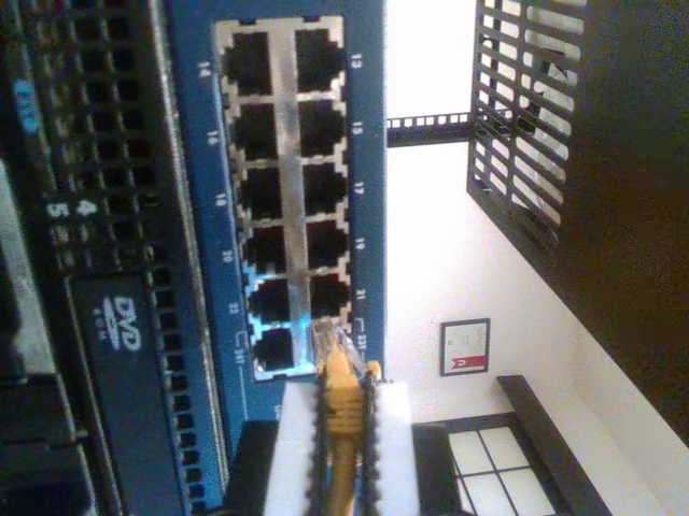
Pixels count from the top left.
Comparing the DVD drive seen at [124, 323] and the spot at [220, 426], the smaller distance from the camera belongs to the DVD drive seen at [124, 323].
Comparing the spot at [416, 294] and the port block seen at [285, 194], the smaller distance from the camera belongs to the port block seen at [285, 194].
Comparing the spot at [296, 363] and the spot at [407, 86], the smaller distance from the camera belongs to the spot at [296, 363].
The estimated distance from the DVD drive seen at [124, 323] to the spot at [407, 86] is 2.62 metres.
